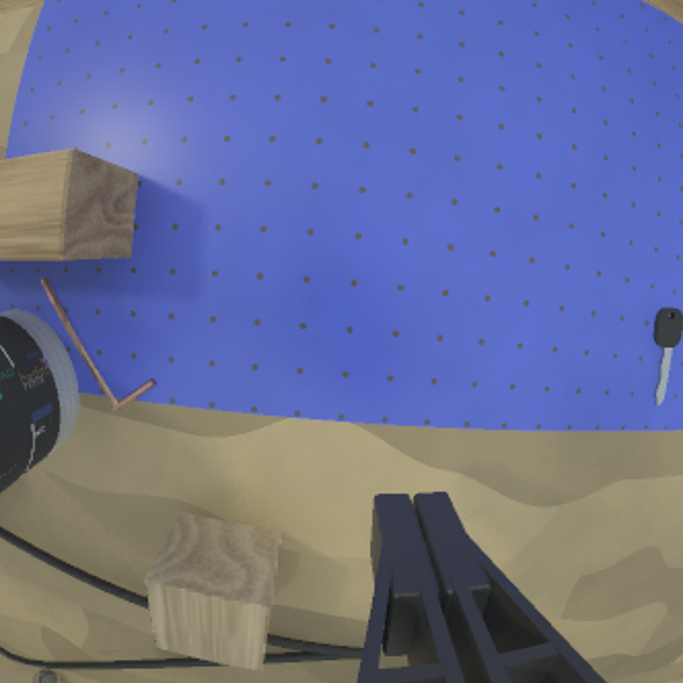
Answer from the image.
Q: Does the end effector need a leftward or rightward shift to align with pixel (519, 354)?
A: right
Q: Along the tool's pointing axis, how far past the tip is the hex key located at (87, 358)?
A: roughly 5.8 cm
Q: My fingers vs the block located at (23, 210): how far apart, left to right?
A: left by 11.2 cm
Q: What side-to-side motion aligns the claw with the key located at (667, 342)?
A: right by 13.7 cm
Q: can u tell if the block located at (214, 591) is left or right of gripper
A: left
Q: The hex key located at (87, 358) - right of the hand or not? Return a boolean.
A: false
